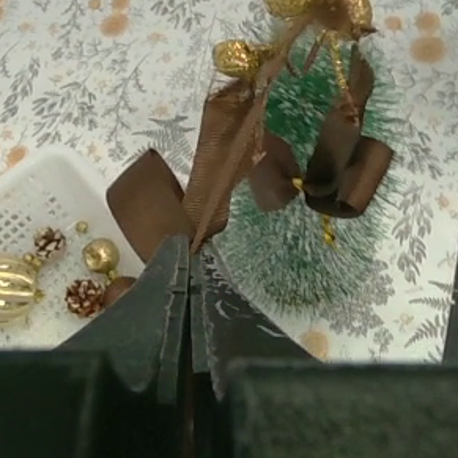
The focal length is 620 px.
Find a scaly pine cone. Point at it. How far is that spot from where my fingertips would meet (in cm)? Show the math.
Where the fingertips would meet: pixel (187, 254), depth ≈ 14.9 cm
Scaly pine cone: pixel (84, 298), depth ≈ 61.7 cm
Ahead = object depth - fingertip depth = 61.7 - 14.9 = 46.8 cm
Right of the fingertips ≈ -11.0 cm
Down from the fingertips ≈ 10.5 cm
Distance = sqrt(ahead^2 + right^2 + down^2) = sqrt(46.8^2 + (-11.0)^2 + 10.5^2) = 49.2 cm
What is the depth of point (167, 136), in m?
0.74
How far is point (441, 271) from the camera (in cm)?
59.5
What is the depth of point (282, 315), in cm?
61.1
